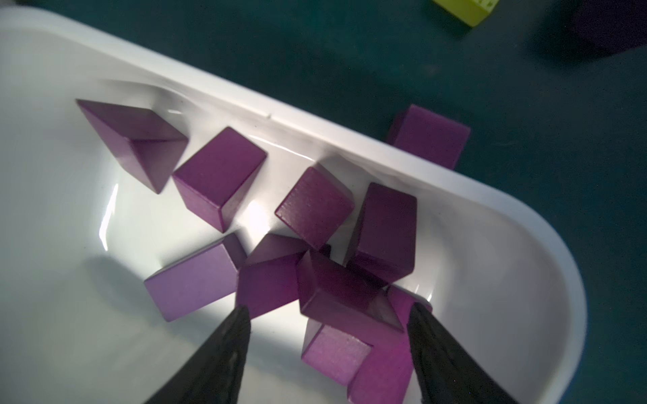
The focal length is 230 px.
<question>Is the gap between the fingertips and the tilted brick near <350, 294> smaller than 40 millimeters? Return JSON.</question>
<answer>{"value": true}</answer>
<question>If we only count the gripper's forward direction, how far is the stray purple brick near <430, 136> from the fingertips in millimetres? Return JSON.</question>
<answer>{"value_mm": 42}</answer>
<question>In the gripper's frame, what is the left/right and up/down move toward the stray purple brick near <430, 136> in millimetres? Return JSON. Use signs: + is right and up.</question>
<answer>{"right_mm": 48, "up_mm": 63}</answer>
